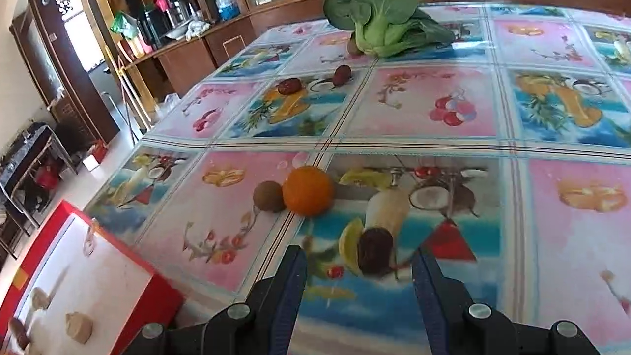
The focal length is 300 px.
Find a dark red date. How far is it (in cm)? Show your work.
Pixel: (375, 248)
Edge pixels: (375, 227), (375, 276)
Apparent span = 276 - 227 = 49 px
Real span ≈ 2.7 cm
Distance from the camera = focal length * real span / apparent span = 300 * 2.7 / 49 = 16.5 cm
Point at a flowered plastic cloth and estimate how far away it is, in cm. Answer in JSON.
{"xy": [584, 236], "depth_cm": 13.4}
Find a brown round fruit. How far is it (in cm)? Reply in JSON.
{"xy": [268, 196], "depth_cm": 19.3}
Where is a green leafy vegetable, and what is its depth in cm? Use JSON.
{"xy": [387, 19], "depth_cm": 31.7}
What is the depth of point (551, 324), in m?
0.108
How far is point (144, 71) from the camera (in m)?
1.541
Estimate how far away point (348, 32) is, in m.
0.448
